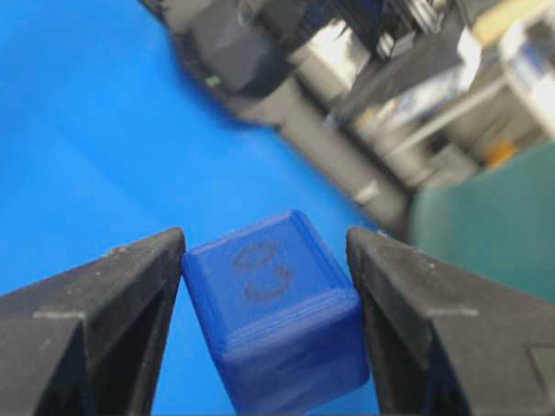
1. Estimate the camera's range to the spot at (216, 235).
approximately 59.0 centimeters
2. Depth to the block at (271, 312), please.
approximately 13.0 centimeters
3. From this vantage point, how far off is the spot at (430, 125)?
approximately 234.7 centimeters
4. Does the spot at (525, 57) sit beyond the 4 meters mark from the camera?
no
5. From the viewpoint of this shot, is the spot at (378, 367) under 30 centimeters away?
yes
